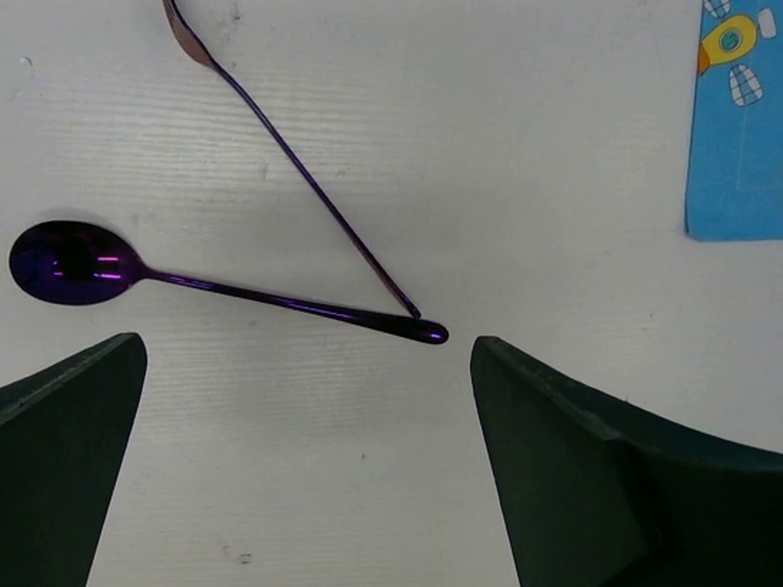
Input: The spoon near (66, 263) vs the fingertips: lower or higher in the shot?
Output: higher
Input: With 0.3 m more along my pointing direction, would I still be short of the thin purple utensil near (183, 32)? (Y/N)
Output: N
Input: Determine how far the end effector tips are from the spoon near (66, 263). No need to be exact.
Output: about 0.15 m
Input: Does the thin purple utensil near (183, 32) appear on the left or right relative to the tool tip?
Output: left
